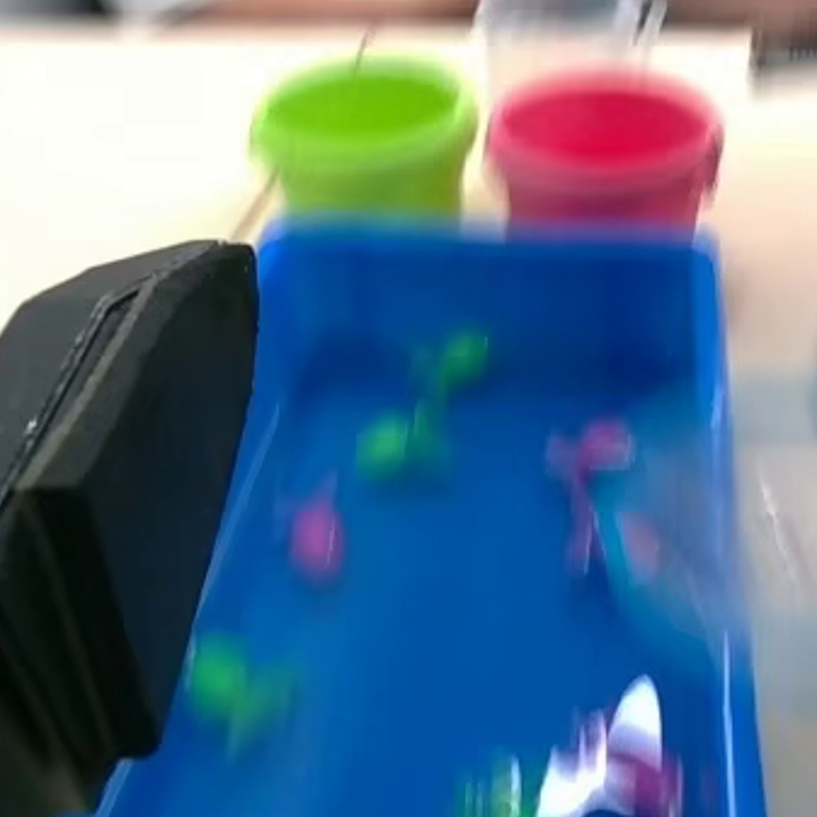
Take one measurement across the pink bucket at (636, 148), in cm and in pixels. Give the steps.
Real size ≈ 10.8 cm
Edges: (486, 143), (721, 151)
Size in the image = √((721 - 486)² + (151 - 143)²) = 235 px
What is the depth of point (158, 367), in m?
0.070
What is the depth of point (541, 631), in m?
0.320
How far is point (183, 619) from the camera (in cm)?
7.6
